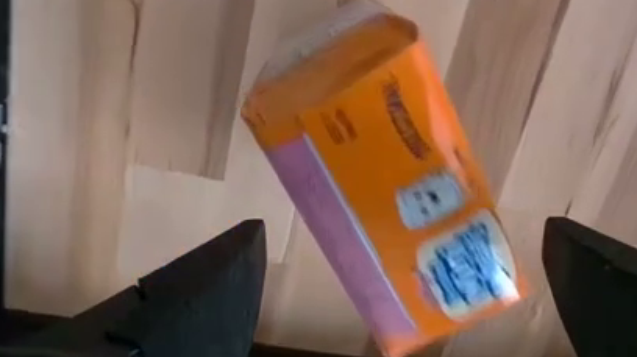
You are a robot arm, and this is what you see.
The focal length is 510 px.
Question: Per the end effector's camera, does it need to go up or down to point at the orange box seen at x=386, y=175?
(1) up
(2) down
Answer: (1)

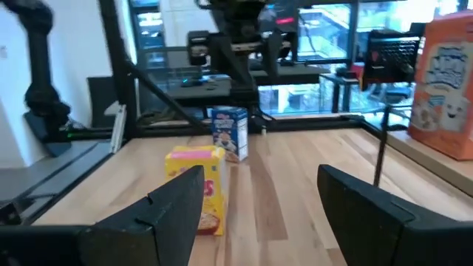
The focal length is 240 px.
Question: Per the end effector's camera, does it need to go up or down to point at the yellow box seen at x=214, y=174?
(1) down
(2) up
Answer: (1)

